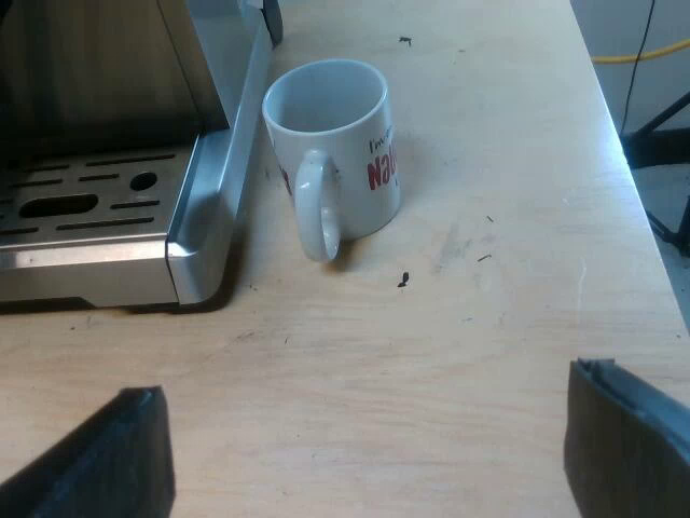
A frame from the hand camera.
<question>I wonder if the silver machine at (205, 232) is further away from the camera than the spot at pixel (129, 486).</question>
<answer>yes</answer>
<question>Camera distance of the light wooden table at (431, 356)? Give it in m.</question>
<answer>0.395m</answer>
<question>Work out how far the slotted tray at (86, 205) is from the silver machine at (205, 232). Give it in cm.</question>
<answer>9.3cm</answer>
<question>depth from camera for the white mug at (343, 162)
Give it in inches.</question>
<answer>16.3in</answer>
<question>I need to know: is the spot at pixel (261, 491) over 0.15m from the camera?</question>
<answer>yes</answer>
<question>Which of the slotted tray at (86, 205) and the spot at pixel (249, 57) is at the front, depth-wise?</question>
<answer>the slotted tray at (86, 205)</answer>
